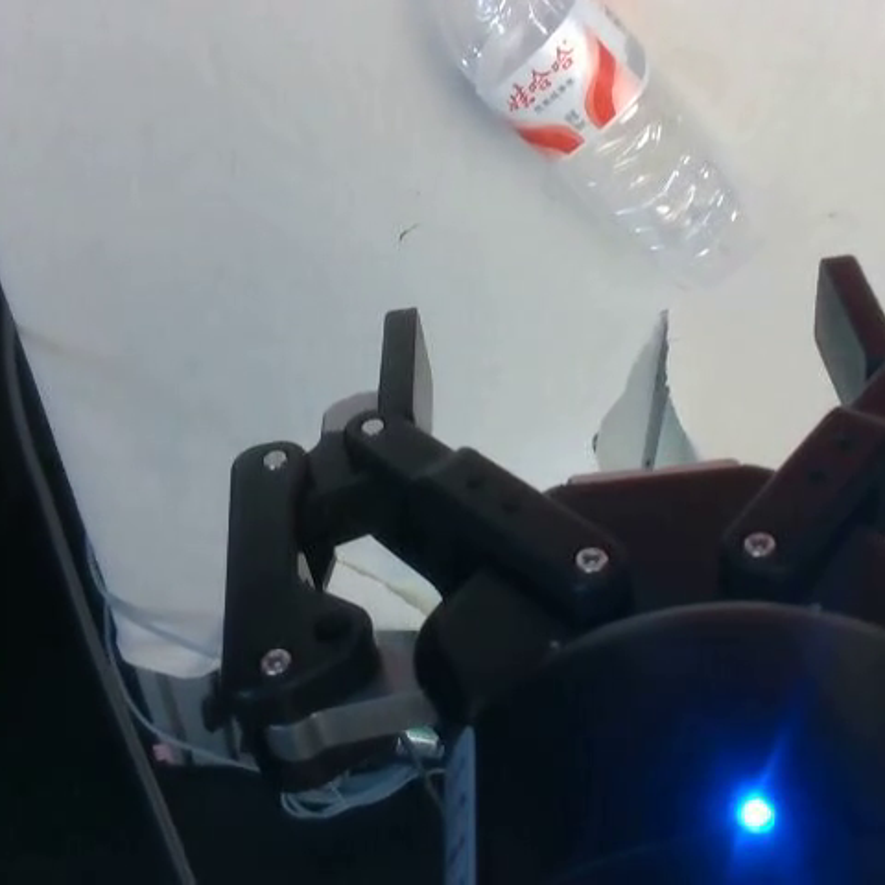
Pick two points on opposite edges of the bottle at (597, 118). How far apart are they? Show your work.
Actual size ≈ 5.6 cm
Edge pixels: (555, 162), (648, 67)
Size in pixels = √((648 − 555)² + (162 − 67)²) = 133 px
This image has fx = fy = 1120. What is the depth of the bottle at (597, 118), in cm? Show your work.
Depth = focal length × actual size ÷ size in pixels = 1120 × 5.6 ÷ 133 = 47.2 cm
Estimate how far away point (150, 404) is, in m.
0.700
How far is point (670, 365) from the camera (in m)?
0.662
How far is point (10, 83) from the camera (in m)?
0.552
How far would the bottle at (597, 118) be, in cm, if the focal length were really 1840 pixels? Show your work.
Depth = focal length × actual size ÷ size in pixels = 1840 × 5.6 ÷ 133 = 77.5 cm
